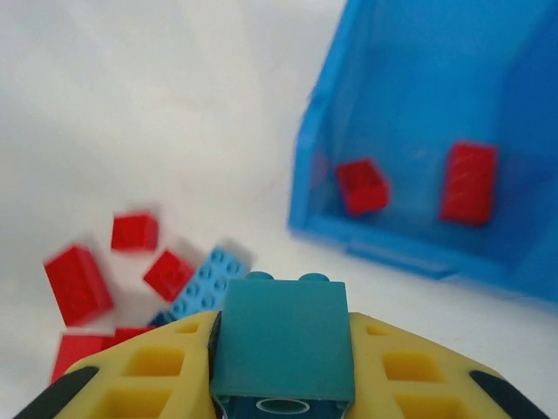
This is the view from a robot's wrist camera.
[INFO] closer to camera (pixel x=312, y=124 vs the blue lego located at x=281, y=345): the blue lego located at x=281, y=345
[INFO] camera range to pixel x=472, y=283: 21.9 centimeters
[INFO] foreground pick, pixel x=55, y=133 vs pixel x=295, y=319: pixel x=295, y=319
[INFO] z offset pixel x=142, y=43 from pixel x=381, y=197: 13.9 centimeters
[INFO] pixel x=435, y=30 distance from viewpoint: 30.8 centimeters
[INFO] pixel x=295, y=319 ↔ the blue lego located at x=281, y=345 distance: 0.7 centimeters
